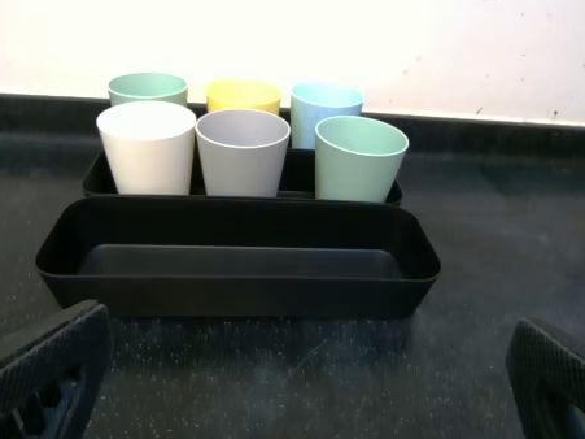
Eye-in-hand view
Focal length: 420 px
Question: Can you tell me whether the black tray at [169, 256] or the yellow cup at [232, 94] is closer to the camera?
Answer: black tray

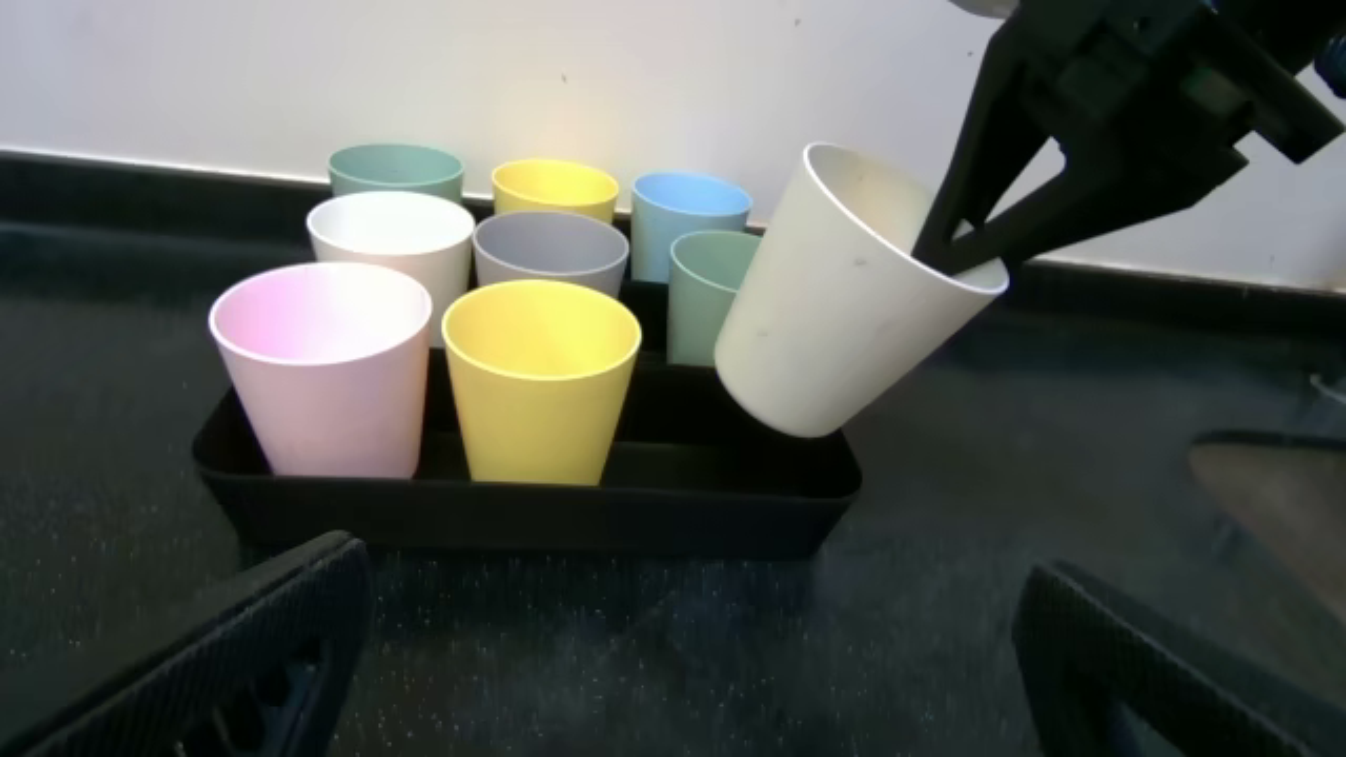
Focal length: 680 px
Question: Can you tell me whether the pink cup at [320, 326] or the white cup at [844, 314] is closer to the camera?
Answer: white cup

